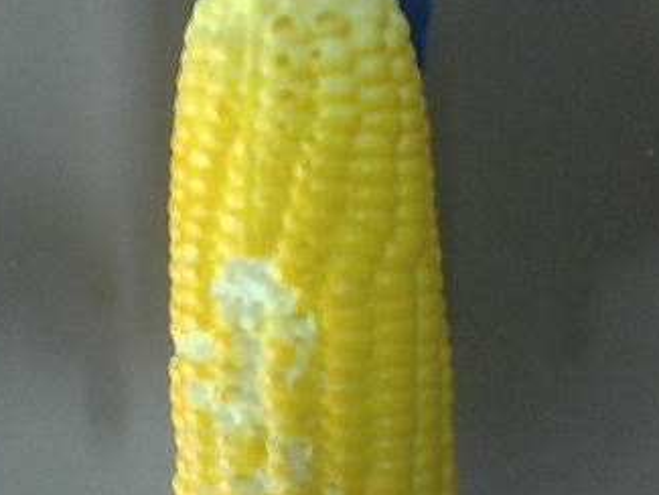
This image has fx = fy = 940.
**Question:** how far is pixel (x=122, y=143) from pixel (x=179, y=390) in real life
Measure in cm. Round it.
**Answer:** About 5 cm.

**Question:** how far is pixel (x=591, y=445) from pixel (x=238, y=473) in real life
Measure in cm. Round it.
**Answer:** About 9 cm.

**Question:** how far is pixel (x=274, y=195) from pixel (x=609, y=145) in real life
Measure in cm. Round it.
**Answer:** About 8 cm.

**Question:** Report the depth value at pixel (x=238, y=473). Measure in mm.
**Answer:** Close to 144 mm.

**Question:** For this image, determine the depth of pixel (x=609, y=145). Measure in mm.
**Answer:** About 185 mm from the camera.

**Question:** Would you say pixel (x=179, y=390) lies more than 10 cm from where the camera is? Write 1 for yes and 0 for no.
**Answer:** 1

